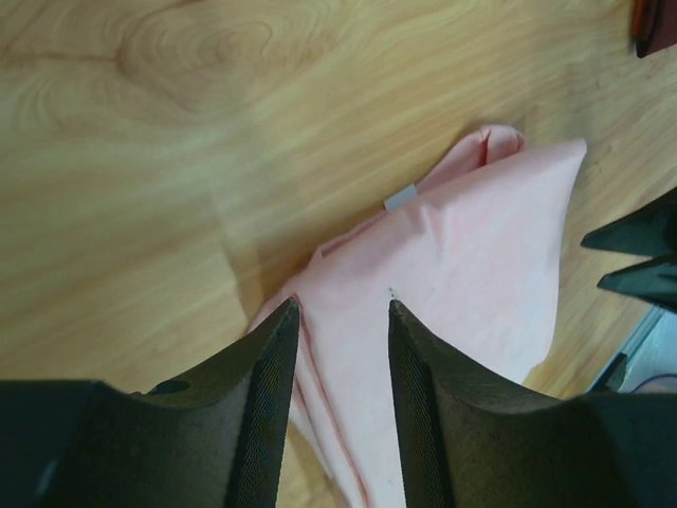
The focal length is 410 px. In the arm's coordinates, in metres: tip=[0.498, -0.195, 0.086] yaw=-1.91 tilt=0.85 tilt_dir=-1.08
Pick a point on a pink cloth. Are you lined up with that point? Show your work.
Pink cloth: pixel (467, 253)
Spot straight below the gripper: (282, 281)
Offset right in the image ≈ 0.126 m
Offset up in the image ≈ -0.006 m, ignoring height (the point only appears above the landing spot because of the viewpoint)
Image right, in the arm's axes = (cos(yaw), sin(yaw)) = (cos(-1.91), sin(-1.91)) = (-0.333, -0.943)
Image up, in the arm's axes = (-sin(yaw), cos(yaw)) = (0.943, -0.333)
Move = offset right · image right + offset up · image up = 0.126 · (-0.333, -0.943) + (-0.006) · (0.943, -0.333) = (-0.048, -0.117) m
Target = tip + move = (0.498, -0.195) + (-0.048, -0.117) = (0.450, -0.312) m
Length of the move = √((-0.048)² + (-0.117)²) = 0.126 m
Lined up (within 0.02 m)? 0.126 ≥ 0.02, so no
